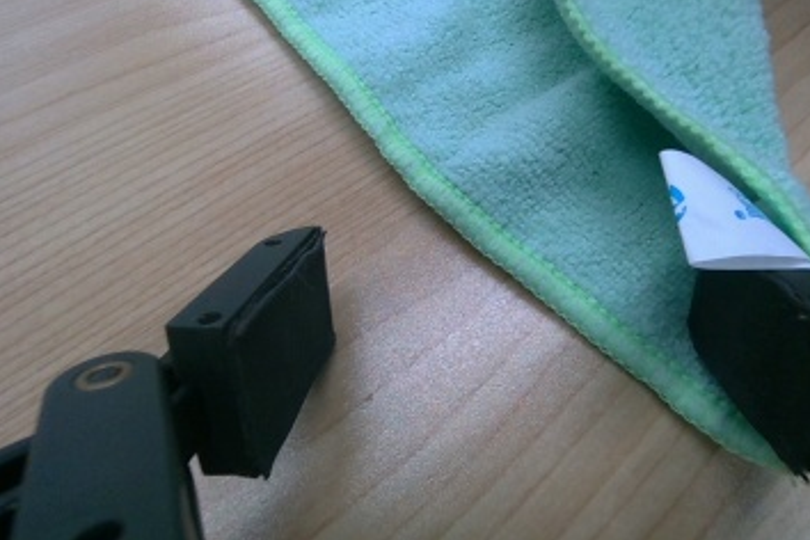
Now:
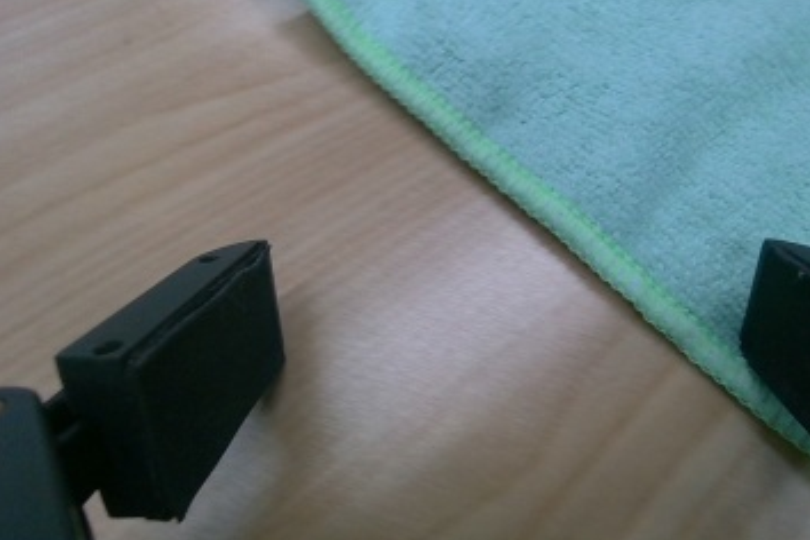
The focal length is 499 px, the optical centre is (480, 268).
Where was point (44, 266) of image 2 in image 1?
[66, 138]
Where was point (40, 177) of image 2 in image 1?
[62, 74]
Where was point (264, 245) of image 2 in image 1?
on the gripper
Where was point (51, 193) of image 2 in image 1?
[72, 86]
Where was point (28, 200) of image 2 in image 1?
[52, 91]
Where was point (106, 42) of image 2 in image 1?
out of view
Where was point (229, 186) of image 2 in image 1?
[223, 79]
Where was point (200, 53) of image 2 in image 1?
out of view
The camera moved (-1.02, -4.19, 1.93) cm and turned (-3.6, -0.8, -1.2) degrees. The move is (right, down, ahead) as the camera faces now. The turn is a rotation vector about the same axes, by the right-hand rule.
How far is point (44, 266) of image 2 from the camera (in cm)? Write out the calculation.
In image 1: (66, 138)
Lens distortion: small
With the camera's turn undone = (66, 138) rotated by (3.6, 0.8, 1.2) degrees = (73, 97)
Disparity in y = 97 - 266 = -169 px
Pixels from centre = 97 - 268 = -171 px
Depth = (focal length * move down - pixels from centre * move ahead) / disparity = (499 * (-4.19) - (-171) * 1.93) / (-169) = (-2090.81 - (-330.03)) / (-169) = -1760.78 / (-169) = 10.4 cm
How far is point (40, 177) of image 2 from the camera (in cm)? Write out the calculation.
In image 1: (62, 74)
Lens distortion: small
With the camera's turn undone = (62, 74) rotated by (3.6, 0.8, 1.2) degrees = (67, 31)
Disparity in y = 31 - 177 = -146 px
Pixels from centre = 31 - 268 = -237 px
Depth = (focal length * move down - pixels from centre * move ahead) / disparity = (499 * (-4.19) - (-237) * 1.93) / (-146) = (-2090.81 - (-457.41)) / (-146) = -1633.4 / (-146) = 11.2 cm
